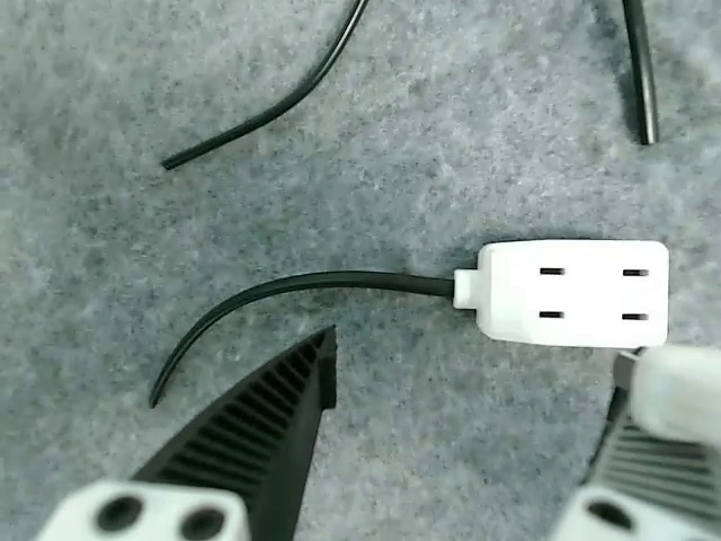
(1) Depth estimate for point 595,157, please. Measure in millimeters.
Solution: Approx. 152 mm.
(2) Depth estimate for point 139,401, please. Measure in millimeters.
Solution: Approx. 183 mm.
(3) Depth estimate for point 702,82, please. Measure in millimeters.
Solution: Approx. 145 mm.
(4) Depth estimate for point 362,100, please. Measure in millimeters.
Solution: Approx. 162 mm.
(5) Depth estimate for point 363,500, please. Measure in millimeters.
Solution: Approx. 173 mm.
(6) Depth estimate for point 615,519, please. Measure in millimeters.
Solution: Approx. 62 mm.
